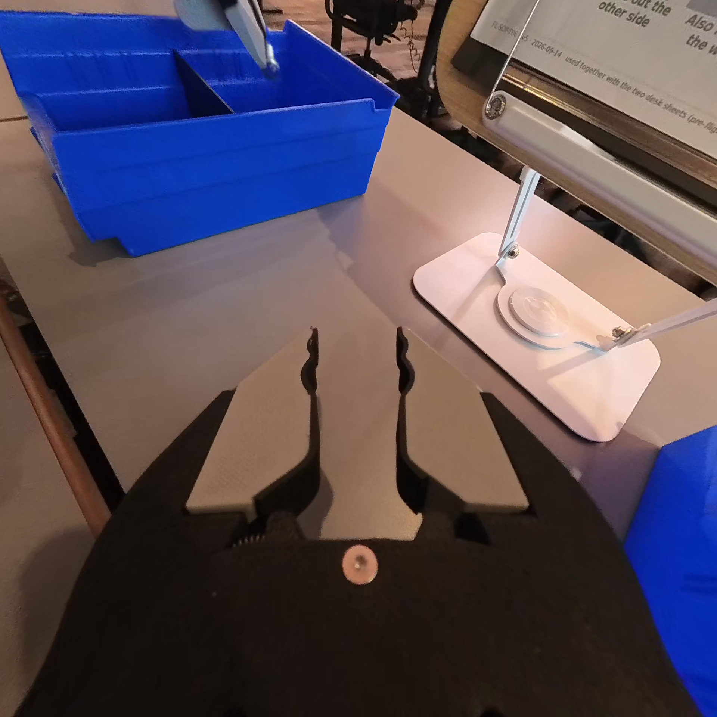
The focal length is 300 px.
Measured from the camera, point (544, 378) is 26.5 cm away.
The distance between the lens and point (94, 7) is 54.9 cm.
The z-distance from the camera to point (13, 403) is 19.2 cm.
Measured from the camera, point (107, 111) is 31.4 cm away.
